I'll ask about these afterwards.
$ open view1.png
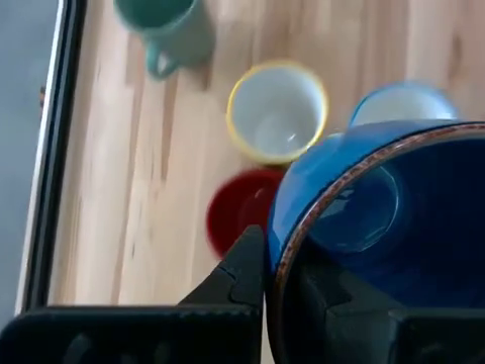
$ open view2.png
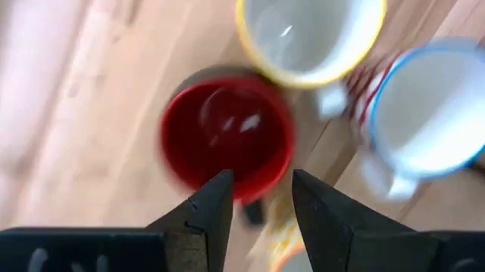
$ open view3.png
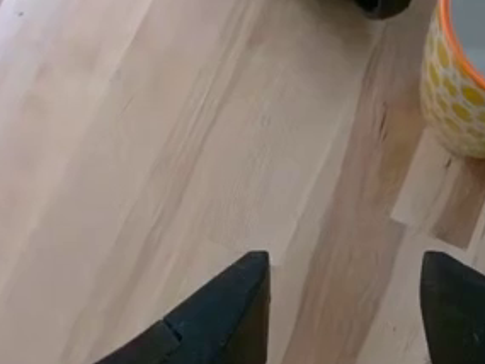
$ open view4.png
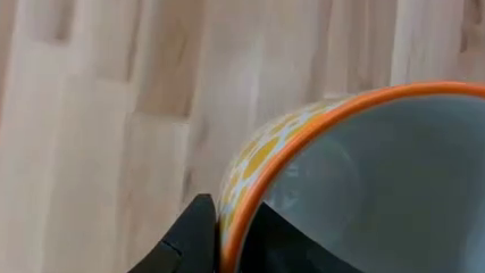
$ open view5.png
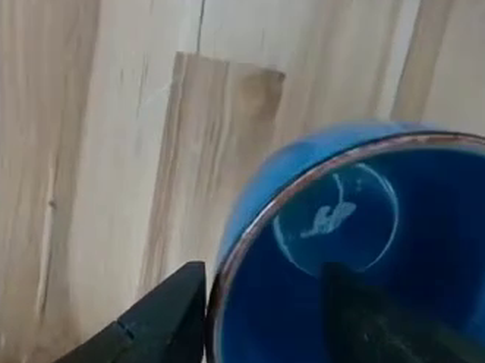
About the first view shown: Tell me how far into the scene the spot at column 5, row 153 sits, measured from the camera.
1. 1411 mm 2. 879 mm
1. 1411 mm
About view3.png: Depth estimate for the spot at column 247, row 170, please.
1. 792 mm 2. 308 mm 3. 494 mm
2. 308 mm
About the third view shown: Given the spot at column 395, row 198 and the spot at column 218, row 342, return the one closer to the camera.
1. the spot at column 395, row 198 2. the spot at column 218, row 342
2. the spot at column 218, row 342
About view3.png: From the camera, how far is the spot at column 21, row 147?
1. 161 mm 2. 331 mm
2. 331 mm
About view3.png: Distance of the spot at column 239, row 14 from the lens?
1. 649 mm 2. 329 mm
2. 329 mm
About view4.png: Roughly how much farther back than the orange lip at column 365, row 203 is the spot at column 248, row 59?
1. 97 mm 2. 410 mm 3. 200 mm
1. 97 mm
